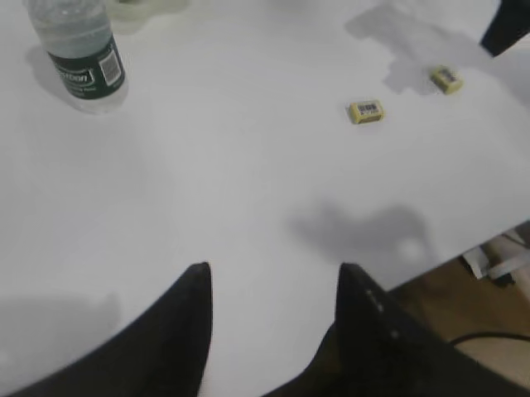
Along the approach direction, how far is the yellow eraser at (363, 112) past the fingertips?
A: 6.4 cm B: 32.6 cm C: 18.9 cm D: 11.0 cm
B
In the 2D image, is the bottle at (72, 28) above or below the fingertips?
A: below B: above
B
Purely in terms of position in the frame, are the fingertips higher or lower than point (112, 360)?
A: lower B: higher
B
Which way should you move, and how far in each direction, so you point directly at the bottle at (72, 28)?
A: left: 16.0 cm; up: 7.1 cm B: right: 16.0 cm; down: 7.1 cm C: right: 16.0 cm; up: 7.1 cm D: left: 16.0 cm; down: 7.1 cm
A
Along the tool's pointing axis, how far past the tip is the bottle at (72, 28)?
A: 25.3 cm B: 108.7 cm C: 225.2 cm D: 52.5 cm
A
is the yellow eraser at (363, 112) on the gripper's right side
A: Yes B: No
A
